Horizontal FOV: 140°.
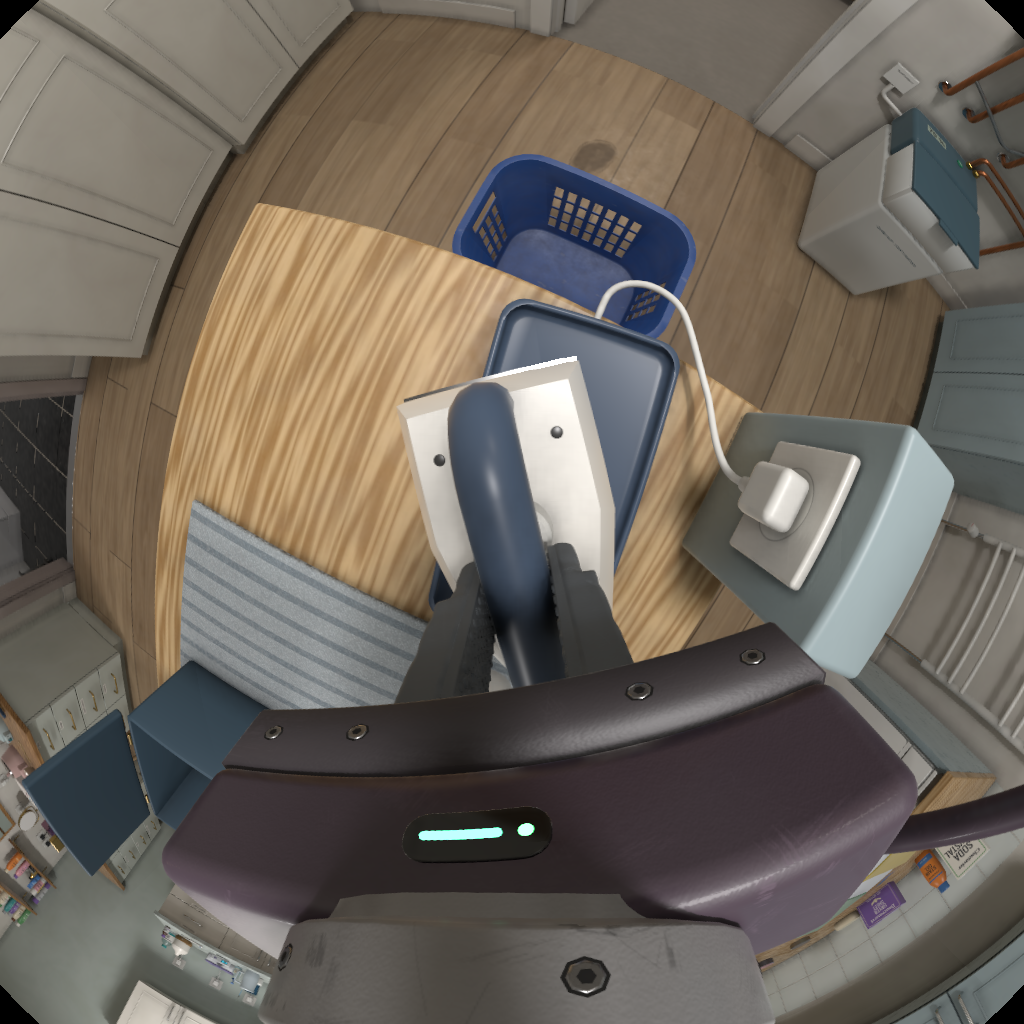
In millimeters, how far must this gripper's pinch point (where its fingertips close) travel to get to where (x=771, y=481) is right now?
157

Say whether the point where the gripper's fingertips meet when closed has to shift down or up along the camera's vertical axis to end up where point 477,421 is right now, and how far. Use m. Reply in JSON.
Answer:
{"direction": "up", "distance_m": 0.059}

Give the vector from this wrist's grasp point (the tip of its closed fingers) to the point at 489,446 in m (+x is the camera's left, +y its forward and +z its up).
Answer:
(0.012, -0.048, 0.050)

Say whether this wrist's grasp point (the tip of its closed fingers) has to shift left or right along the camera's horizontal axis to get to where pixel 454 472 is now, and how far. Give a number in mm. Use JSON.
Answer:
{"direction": "left", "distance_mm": 24}

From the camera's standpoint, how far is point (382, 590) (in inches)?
15.17

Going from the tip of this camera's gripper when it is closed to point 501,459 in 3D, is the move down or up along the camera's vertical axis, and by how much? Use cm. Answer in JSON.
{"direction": "up", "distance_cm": 4.6}

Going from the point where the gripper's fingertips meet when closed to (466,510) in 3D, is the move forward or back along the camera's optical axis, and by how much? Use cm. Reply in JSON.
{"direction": "back", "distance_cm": 4.3}

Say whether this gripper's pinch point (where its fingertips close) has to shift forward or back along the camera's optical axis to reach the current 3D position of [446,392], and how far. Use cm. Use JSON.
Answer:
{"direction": "forward", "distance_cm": 3.9}

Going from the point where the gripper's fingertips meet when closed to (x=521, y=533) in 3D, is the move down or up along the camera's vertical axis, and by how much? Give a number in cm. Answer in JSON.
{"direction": "up", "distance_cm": 2.2}

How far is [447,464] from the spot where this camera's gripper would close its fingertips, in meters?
0.07

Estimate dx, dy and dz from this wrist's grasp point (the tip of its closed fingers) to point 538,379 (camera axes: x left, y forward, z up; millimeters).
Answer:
(-9, 21, 96)

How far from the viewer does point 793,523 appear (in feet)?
0.69

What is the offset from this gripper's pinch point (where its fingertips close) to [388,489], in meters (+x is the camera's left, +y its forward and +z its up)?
(0.114, 0.178, 0.049)

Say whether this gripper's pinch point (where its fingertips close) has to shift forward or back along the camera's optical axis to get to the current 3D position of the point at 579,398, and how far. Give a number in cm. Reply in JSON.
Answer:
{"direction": "forward", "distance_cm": 2.4}

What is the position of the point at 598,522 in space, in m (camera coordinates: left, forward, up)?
(-0.044, 0.213, -0.005)

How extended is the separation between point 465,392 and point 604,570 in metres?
0.13

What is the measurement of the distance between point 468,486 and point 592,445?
99 millimetres

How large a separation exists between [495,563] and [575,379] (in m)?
0.11

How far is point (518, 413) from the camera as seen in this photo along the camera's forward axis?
201mm

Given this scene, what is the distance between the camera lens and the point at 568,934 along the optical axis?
2.2cm
